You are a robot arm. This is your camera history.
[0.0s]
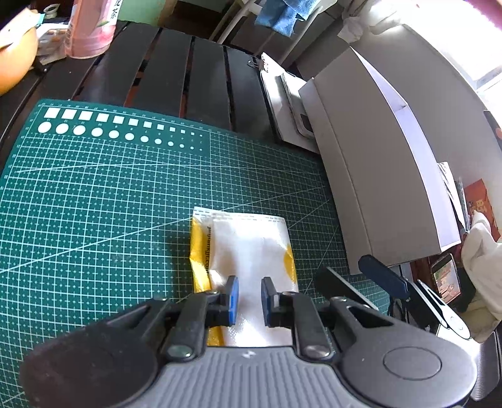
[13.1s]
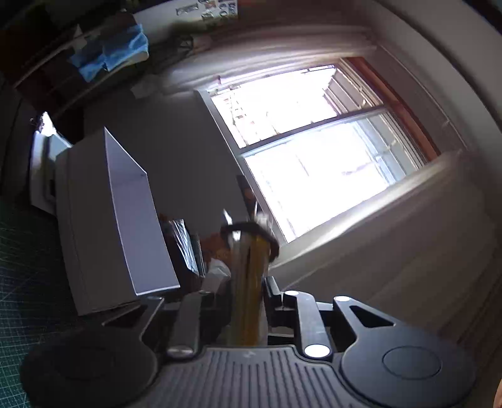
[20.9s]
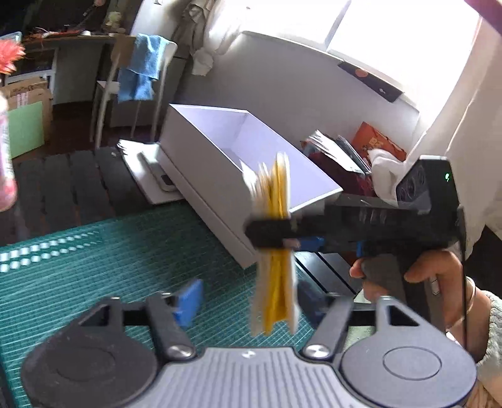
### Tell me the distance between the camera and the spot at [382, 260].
It's roughly 17.6 cm from the lens.

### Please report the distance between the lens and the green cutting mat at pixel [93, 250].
Looks like 25.1 cm.

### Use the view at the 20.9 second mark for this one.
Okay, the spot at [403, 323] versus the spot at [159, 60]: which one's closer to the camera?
The closer one is the spot at [403, 323].

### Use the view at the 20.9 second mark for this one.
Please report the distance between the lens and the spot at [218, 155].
Around 30.4 cm.

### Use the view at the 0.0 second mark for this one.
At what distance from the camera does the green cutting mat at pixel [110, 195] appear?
14.6 cm.

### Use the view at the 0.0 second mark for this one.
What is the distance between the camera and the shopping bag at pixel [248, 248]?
Estimated at 16.9 cm.

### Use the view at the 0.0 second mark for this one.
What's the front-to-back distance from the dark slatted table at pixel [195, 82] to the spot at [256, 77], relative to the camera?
by 7.5 cm

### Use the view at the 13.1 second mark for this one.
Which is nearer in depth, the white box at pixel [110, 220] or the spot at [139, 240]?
The white box at pixel [110, 220], by the look of it.

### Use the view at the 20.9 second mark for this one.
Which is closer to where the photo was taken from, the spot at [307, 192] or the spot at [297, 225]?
The spot at [297, 225] is in front.

